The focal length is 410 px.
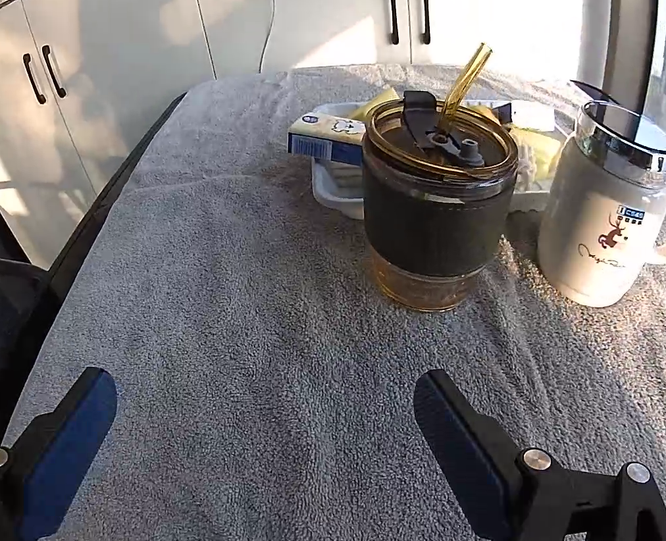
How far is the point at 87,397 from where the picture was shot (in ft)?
0.274

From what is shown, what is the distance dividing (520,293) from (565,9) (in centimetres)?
73.2

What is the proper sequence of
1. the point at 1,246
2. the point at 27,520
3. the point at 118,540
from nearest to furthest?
1. the point at 27,520
2. the point at 118,540
3. the point at 1,246

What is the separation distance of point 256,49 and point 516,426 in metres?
0.732

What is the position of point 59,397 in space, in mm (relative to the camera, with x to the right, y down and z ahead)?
(-176, 86, 213)

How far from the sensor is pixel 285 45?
0.672 m

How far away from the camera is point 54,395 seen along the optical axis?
0.214 meters

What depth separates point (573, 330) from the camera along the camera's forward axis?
23.8 centimetres

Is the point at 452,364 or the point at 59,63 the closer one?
the point at 452,364

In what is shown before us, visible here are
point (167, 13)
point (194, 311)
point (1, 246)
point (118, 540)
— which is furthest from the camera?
point (1, 246)

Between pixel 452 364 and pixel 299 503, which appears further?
pixel 452 364

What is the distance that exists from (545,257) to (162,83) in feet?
2.481

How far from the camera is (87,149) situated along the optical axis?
31.35 inches

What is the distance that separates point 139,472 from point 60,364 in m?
0.109

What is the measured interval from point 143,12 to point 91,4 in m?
0.117

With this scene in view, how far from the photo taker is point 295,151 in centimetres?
33.0

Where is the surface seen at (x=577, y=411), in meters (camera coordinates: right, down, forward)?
(0.147, 0.081, 0.198)

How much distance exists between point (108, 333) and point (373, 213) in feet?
0.648

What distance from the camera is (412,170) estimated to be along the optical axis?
0.616 feet

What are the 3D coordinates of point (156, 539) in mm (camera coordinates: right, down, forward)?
(-82, 137, 157)

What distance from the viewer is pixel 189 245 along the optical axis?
318 mm

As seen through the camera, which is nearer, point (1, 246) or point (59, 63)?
point (59, 63)

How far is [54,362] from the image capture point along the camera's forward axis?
0.764 ft
